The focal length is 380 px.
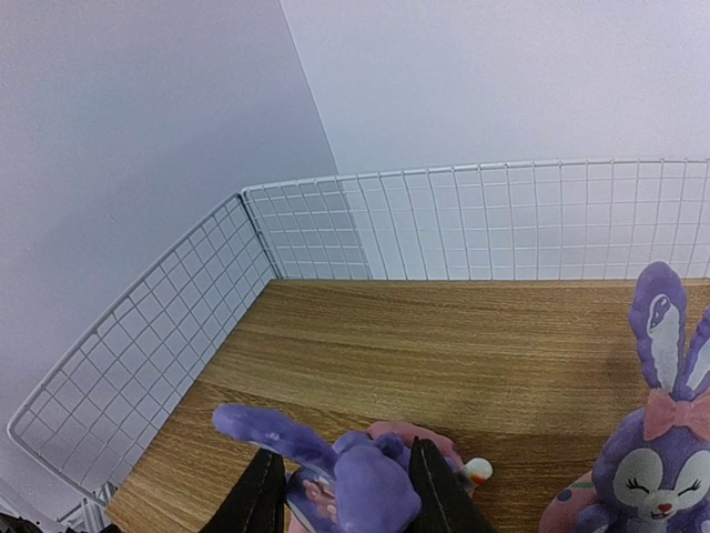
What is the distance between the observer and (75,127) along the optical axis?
0.43 m

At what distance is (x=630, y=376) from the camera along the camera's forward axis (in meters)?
0.13

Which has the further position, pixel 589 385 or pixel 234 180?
pixel 234 180

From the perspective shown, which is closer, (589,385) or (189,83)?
(589,385)

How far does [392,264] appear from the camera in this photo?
31.73 inches

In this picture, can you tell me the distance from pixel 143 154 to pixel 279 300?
41.7 centimetres

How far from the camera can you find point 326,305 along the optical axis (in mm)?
228

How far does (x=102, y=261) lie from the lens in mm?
508

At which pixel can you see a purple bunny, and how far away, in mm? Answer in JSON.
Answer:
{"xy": [361, 476], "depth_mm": 77}

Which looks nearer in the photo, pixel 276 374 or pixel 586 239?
pixel 276 374

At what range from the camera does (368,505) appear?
72 millimetres

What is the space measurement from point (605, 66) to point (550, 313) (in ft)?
1.28

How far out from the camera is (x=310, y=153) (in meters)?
0.70

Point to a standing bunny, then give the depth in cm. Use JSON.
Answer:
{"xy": [649, 472], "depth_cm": 6.2}

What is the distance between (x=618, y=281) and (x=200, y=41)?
62.6 centimetres

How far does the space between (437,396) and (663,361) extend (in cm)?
10.0

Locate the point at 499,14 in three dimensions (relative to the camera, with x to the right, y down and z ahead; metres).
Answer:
(0.198, -0.326, 0.393)

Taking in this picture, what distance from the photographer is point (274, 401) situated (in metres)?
0.18

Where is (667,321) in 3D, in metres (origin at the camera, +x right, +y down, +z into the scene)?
(0.075, 0.013, 0.067)
